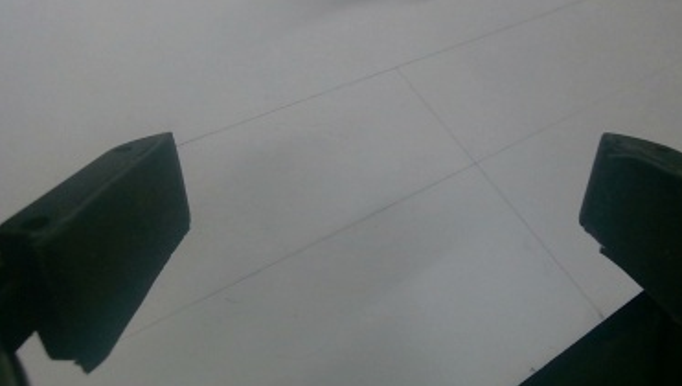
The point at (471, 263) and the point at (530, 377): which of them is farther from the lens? The point at (471, 263)
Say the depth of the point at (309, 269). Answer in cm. About 20.7 cm
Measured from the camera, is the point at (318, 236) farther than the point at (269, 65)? No
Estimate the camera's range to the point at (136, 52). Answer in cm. About 27.6 cm
